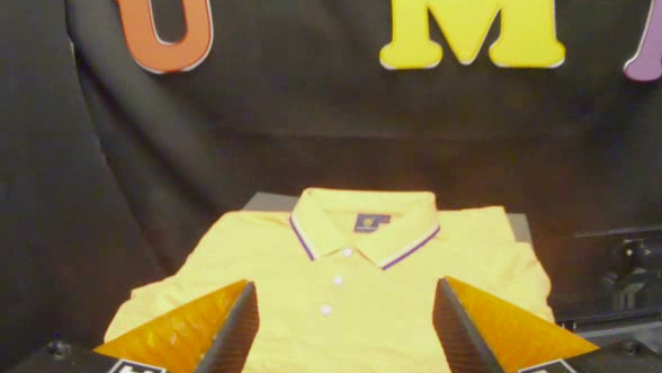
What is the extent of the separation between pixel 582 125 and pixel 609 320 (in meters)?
0.511

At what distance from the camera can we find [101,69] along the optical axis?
2.701 ft

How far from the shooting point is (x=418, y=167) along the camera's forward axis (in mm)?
858

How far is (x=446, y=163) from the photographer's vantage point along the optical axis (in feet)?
2.756

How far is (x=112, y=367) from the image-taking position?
0.072 meters

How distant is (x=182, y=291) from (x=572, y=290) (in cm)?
116.5

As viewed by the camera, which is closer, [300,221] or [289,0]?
[300,221]

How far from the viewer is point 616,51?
1.862 feet

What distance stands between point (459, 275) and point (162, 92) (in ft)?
2.846

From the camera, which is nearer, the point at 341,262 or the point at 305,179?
the point at 341,262

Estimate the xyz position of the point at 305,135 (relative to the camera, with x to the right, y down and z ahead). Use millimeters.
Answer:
(-60, -136, 860)

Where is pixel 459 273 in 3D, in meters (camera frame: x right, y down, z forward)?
(0.139, 0.112, 0.379)

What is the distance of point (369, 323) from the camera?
33.3cm

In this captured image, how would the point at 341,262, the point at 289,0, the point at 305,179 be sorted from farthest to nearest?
the point at 305,179, the point at 289,0, the point at 341,262

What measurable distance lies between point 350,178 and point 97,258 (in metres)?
0.803

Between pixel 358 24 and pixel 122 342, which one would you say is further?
pixel 358 24

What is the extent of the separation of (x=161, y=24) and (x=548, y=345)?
3.147ft

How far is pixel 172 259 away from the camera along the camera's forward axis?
1.196 meters

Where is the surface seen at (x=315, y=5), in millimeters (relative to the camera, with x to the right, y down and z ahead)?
(-35, -418, 663)

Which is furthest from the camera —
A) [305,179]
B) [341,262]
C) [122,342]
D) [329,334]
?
[305,179]

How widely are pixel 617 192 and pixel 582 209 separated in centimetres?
11.6

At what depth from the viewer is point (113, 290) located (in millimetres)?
975

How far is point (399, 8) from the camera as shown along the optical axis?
2.057 feet
